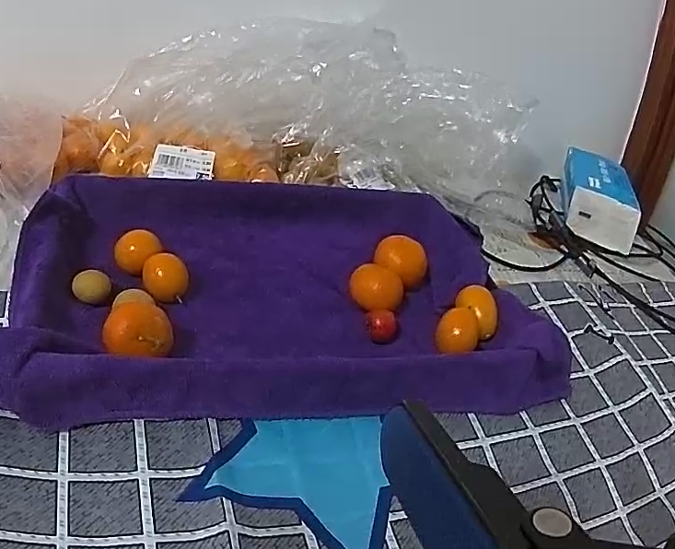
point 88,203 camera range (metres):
0.414
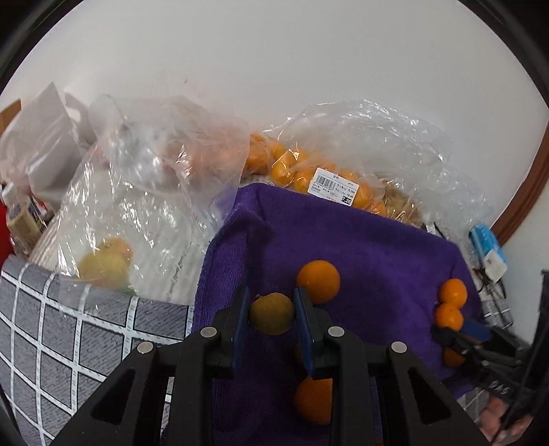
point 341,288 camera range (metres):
0.176
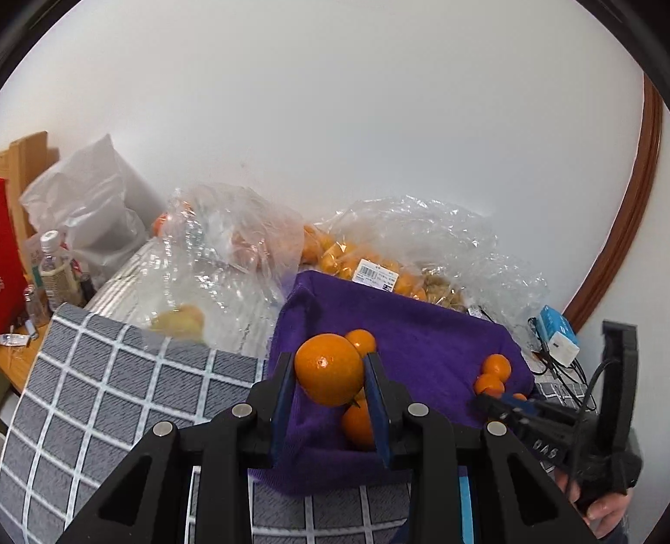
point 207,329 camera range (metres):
0.227
